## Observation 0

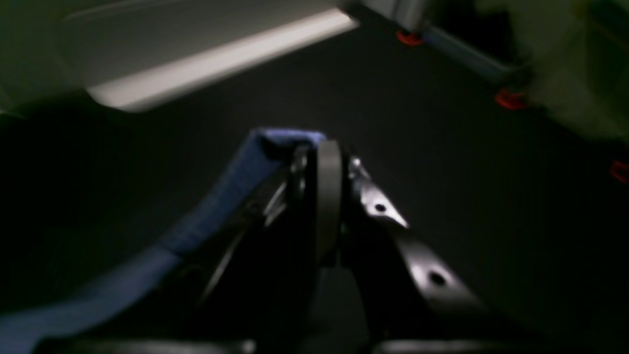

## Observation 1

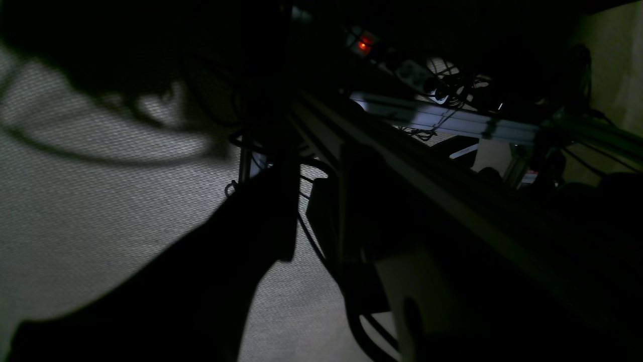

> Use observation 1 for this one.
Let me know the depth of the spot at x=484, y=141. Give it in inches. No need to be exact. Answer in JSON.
{"estimate_in": 32}
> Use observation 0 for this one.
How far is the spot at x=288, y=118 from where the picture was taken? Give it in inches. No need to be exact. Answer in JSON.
{"estimate_in": 15}
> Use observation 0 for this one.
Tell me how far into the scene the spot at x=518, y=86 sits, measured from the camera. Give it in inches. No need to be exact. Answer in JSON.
{"estimate_in": 20}
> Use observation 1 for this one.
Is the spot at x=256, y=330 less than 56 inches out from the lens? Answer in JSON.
{"estimate": true}
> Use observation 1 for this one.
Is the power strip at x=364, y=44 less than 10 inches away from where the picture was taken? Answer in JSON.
{"estimate": false}
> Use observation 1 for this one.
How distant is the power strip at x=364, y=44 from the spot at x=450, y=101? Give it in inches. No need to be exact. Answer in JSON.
{"estimate_in": 11}
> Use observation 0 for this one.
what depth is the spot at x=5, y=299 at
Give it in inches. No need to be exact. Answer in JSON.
{"estimate_in": 9}
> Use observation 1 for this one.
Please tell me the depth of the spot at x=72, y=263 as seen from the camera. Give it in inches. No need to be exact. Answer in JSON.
{"estimate_in": 25}
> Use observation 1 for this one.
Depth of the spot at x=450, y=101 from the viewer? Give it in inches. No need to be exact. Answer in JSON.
{"estimate_in": 27}
